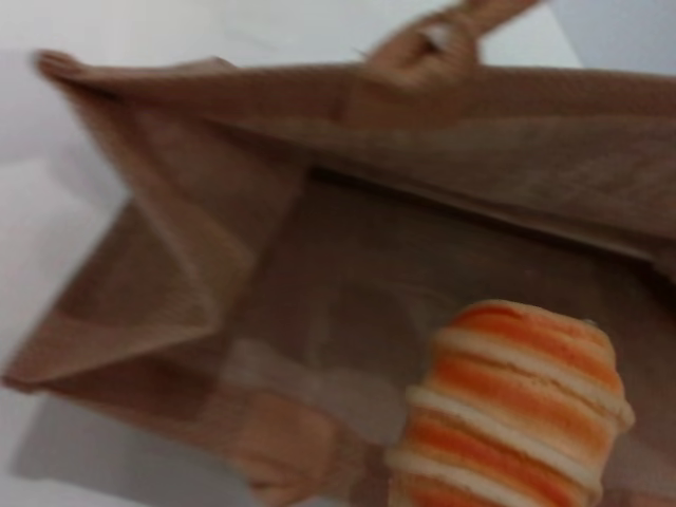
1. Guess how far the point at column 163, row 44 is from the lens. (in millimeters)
422 mm
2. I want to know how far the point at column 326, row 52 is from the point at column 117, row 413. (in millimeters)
309 mm
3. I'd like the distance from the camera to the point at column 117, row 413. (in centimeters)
27.8 cm
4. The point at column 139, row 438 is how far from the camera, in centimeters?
27.5 cm
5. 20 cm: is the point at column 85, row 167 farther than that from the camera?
yes
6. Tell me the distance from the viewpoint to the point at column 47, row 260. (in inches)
12.1 in
